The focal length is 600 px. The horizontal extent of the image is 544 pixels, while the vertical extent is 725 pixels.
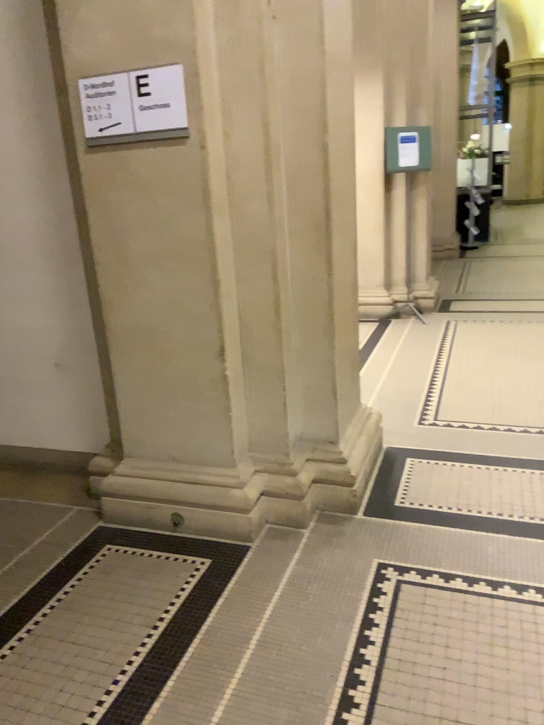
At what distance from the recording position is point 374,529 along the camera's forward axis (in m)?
2.48

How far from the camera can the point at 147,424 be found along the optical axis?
2557 millimetres

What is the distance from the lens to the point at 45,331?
302 cm

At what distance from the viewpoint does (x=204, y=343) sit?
7.79ft

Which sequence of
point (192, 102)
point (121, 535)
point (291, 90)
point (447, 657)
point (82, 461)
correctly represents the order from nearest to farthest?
point (447, 657) → point (192, 102) → point (291, 90) → point (121, 535) → point (82, 461)

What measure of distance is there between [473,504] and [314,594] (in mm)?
914

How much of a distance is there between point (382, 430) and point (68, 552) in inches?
70.1

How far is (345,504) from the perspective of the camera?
104 inches

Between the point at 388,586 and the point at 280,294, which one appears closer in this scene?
the point at 388,586

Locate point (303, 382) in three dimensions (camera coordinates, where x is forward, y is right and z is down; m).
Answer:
(2.59, 0.14, 0.12)

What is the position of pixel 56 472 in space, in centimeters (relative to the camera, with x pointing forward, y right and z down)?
(315, -113, 62)

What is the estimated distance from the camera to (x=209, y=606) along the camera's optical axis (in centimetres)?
208

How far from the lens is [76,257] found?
282cm

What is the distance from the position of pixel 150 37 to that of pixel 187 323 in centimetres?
103

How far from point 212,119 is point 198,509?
1549 mm

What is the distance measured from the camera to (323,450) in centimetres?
270

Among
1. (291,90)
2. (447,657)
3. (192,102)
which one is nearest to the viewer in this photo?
(447,657)

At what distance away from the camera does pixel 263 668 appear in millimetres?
1796

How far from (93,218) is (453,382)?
2.72 meters

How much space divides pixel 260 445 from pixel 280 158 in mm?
1170

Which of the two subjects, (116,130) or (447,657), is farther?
(116,130)

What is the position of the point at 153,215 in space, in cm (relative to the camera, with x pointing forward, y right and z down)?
(228, -45, -53)
